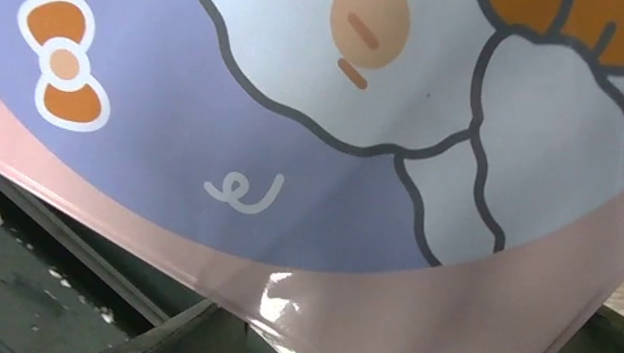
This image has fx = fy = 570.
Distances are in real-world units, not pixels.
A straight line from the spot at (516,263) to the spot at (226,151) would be 6 cm long.
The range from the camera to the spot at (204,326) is 12 cm.
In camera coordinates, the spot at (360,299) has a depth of 12 cm.
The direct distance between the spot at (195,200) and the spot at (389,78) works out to 5 cm.
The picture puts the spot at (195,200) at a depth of 12 cm.
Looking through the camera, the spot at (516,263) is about 11 cm away.
